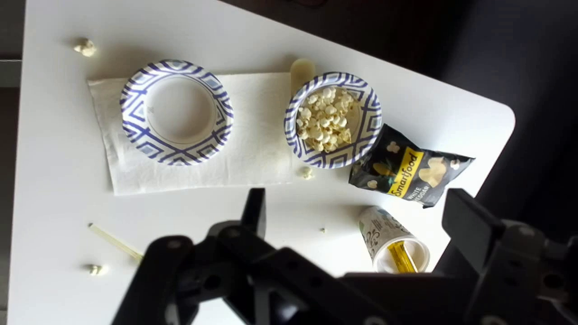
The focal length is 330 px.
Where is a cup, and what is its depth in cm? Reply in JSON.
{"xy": [382, 229], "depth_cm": 53.1}
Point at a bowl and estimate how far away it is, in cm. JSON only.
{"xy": [175, 102], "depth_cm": 48.0}
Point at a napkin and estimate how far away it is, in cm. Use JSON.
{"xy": [251, 163], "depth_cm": 53.1}
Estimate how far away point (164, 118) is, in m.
0.49
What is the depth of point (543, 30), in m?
0.84
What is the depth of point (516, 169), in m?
1.00
